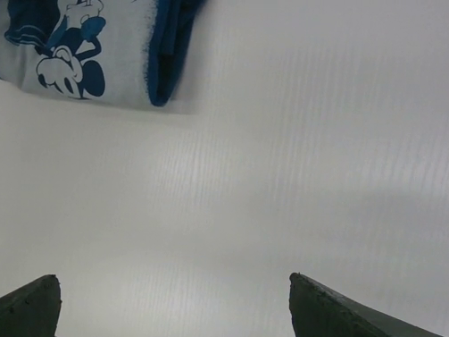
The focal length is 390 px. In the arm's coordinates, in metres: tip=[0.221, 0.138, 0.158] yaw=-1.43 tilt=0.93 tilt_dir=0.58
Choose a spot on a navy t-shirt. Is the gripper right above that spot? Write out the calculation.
Navy t-shirt: at (78, 44)
Where the gripper would land: (274, 255)
Gap right in the picture ~ -0.139 m
Gap up in the picture ~ 0.161 m
Picture right, in the arm's axes = (cos(yaw), sin(yaw)) = (cos(-1.43), sin(-1.43)) = (0.140, -0.990)
Picture up, in the arm's axes = (-sin(yaw), cos(yaw)) = (0.990, 0.140)
Move = gap right * picture right + gap up * picture up = -0.139 * (0.140, -0.990) + 0.161 * (0.990, 0.140) = (0.140, 0.160) m
Goal = tip + move = (0.221, 0.138) + (0.140, 0.160) = (0.361, 0.298) m
Distance to move = sqrt(0.140**2 + 0.160**2) = 0.213 m
Lined up (within 0.02 m)? 0.213 >= 0.02, so no
